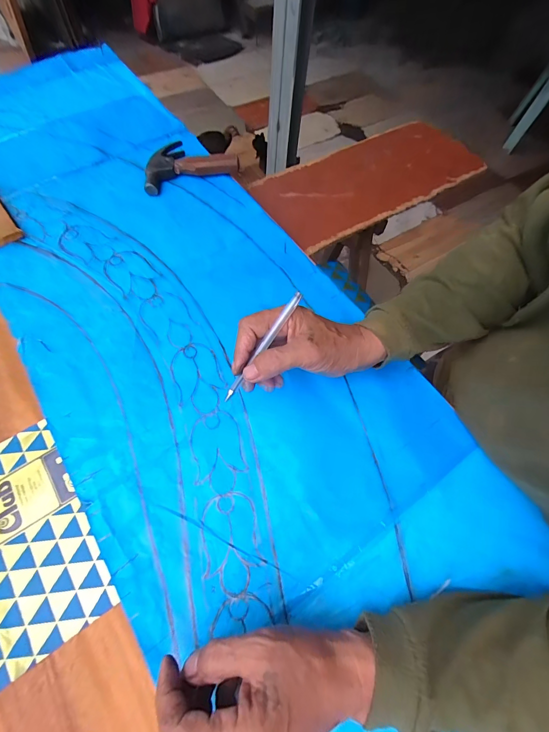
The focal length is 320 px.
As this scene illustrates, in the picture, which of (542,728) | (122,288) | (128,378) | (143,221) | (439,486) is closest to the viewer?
(542,728)

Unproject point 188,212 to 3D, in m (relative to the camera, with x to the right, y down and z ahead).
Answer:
(-0.139, -0.248, 0.520)

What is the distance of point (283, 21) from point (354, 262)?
2.026ft

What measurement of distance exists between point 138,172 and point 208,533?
1.888ft

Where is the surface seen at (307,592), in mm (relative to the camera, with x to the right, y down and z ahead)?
(32, 220, 311)

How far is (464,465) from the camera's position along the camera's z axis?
363mm

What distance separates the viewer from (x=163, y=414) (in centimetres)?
38.3

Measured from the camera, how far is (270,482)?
1.161ft

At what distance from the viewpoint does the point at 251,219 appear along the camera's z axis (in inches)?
20.10

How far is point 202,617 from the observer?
11.81 inches

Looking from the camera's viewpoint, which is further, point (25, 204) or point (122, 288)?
point (25, 204)

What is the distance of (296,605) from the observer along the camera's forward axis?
30.5 cm

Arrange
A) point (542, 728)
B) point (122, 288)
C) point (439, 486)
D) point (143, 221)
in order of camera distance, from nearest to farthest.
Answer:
1. point (542, 728)
2. point (439, 486)
3. point (122, 288)
4. point (143, 221)

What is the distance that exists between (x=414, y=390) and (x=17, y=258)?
0.580 meters

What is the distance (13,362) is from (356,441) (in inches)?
17.09

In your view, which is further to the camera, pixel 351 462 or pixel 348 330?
pixel 351 462

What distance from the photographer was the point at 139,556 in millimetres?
317

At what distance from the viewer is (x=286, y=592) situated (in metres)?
0.310

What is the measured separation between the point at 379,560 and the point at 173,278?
1.412 feet

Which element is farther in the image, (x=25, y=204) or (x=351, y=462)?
(x=25, y=204)

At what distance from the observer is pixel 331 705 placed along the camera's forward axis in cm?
22.7

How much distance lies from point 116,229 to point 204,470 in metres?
0.393

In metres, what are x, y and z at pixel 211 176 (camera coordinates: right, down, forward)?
(-0.108, -0.325, 0.550)
